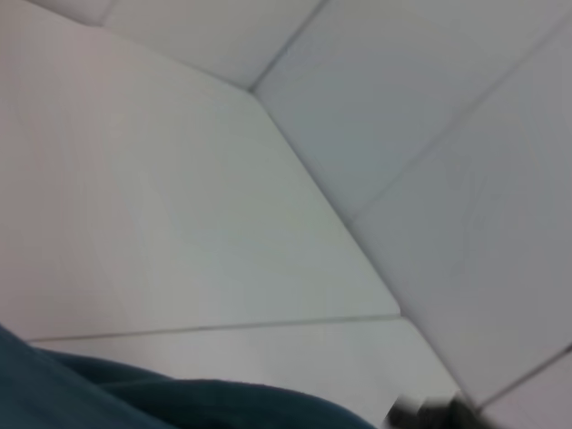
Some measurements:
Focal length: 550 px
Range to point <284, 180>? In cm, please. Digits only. 98.0
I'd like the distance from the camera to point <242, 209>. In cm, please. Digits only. 80.2
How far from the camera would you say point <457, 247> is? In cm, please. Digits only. 89.4
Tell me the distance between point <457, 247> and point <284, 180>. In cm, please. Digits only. 31.1
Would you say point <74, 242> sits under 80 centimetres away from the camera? yes
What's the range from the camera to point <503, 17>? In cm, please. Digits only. 87.6
